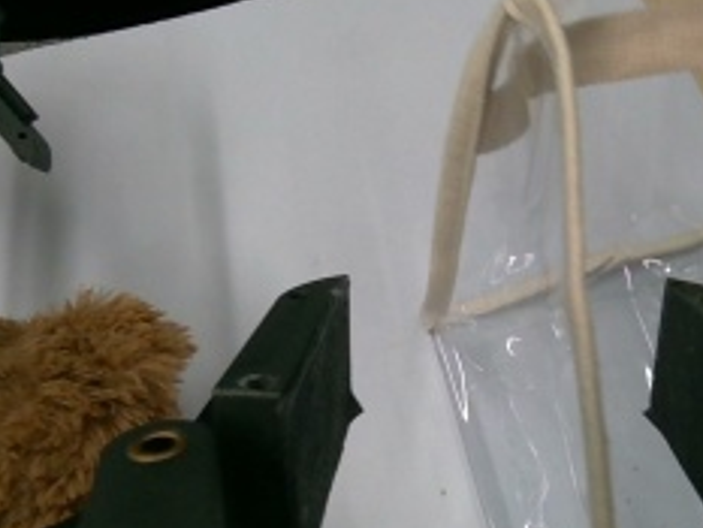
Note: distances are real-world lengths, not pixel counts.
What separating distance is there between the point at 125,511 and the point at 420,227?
1.040ft

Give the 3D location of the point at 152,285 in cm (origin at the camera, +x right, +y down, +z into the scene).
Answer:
(-10.9, 1.2, 38.4)

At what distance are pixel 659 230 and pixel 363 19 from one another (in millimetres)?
249

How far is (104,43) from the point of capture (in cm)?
49.1

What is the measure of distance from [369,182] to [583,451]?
0.193 meters

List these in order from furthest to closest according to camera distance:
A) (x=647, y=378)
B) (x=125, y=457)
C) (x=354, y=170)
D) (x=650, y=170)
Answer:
(x=354, y=170) → (x=650, y=170) → (x=647, y=378) → (x=125, y=457)

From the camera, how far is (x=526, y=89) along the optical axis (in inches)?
7.43

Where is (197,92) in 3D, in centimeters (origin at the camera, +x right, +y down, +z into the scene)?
(-9.9, -11.3, 45.2)

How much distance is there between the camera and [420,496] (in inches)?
11.69

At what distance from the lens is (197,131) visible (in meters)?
0.435

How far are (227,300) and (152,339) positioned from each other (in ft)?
0.354

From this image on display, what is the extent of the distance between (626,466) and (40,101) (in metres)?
0.432

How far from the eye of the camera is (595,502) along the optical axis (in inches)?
10.72

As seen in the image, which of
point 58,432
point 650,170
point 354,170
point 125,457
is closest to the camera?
point 125,457

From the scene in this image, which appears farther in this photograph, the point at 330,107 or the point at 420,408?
the point at 330,107

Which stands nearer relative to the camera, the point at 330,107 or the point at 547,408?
the point at 547,408

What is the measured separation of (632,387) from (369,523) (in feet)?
0.456

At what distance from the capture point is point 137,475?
0.213 feet

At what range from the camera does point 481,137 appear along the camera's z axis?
19.7cm

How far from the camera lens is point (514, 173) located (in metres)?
0.375

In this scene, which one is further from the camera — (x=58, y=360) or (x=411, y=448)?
(x=411, y=448)

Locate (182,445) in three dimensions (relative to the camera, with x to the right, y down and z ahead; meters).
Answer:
(-0.017, 0.018, 0.069)

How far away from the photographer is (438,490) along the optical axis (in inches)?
11.68
